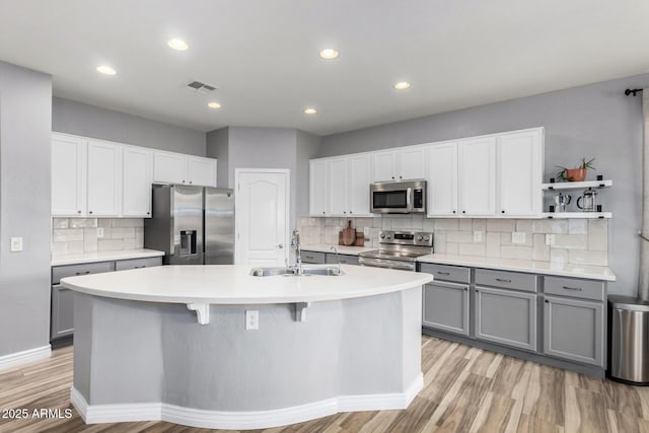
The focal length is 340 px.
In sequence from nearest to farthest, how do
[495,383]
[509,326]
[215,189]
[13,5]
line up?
[13,5] → [495,383] → [509,326] → [215,189]

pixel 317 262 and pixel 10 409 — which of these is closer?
pixel 10 409

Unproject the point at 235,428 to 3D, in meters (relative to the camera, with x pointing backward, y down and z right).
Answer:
(-2.16, 1.33, -0.56)

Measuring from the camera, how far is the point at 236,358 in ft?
7.22

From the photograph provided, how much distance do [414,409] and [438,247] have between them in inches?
93.2

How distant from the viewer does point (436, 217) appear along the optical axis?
14.1ft

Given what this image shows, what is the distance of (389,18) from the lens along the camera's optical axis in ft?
7.60

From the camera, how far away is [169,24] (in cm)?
239

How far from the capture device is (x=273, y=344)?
7.27 ft

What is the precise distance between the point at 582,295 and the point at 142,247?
4965 millimetres

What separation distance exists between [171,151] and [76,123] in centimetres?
118

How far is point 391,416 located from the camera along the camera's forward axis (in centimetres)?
232

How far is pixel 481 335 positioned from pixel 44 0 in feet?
14.4

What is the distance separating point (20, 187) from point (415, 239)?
4241 mm

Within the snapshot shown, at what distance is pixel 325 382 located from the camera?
7.63ft

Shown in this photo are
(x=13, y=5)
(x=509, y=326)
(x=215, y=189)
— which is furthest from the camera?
(x=215, y=189)

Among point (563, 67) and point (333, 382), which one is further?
point (563, 67)

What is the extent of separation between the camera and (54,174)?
3545mm

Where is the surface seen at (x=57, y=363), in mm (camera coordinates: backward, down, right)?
(-3127, 1336, -2428)

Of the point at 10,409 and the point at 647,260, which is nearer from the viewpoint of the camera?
the point at 10,409

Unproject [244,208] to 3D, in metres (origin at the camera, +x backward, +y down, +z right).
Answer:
(-5.02, -0.12, -1.16)

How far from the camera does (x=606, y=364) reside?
2.90m

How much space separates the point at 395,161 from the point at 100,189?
3563 mm
